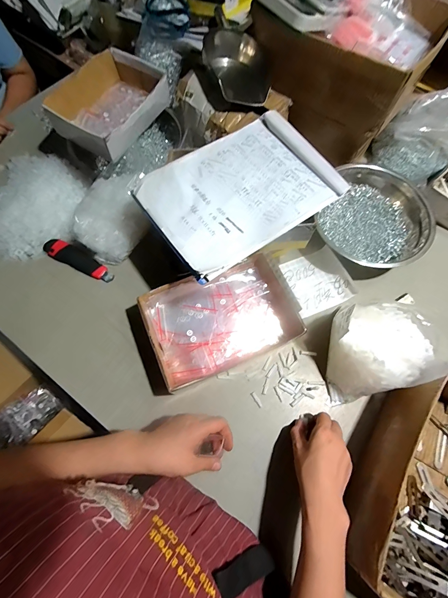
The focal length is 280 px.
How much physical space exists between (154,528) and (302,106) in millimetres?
788

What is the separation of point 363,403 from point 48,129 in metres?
0.94

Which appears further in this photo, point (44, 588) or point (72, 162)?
point (72, 162)

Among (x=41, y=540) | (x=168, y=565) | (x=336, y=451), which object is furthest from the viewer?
(x=336, y=451)

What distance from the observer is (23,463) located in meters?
0.34

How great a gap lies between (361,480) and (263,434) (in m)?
0.17

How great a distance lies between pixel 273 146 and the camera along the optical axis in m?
0.51

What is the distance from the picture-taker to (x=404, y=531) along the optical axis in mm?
418

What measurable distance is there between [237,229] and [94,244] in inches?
11.68

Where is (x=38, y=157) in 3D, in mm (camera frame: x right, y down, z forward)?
(-445, -338, 675)

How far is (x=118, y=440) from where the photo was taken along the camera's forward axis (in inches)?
15.00

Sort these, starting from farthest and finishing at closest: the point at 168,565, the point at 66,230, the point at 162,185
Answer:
the point at 66,230
the point at 162,185
the point at 168,565

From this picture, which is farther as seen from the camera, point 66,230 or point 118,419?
point 66,230

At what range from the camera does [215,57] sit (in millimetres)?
577

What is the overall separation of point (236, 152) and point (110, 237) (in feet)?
0.94

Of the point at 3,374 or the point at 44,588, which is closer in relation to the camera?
the point at 44,588

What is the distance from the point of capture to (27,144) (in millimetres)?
718

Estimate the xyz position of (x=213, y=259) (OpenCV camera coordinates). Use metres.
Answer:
(-0.016, -0.059, 0.417)

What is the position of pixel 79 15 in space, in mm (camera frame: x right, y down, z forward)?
(-445, -871, 866)

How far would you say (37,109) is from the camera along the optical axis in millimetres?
728

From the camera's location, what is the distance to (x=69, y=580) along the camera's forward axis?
193 millimetres

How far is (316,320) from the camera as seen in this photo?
1.845ft

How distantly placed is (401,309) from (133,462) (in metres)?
0.48
